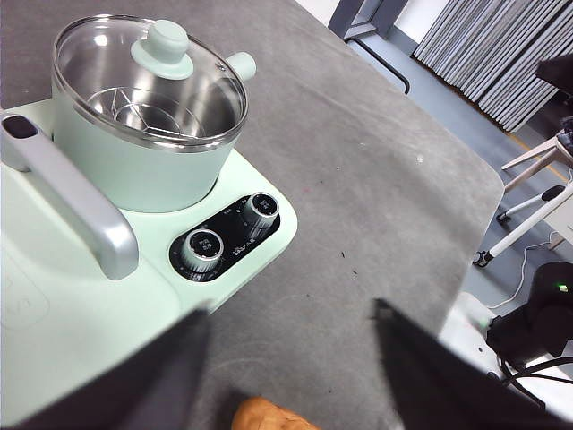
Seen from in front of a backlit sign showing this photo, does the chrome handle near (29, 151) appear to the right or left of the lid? left
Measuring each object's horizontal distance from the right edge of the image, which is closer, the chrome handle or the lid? the lid
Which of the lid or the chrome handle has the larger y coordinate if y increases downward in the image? the chrome handle
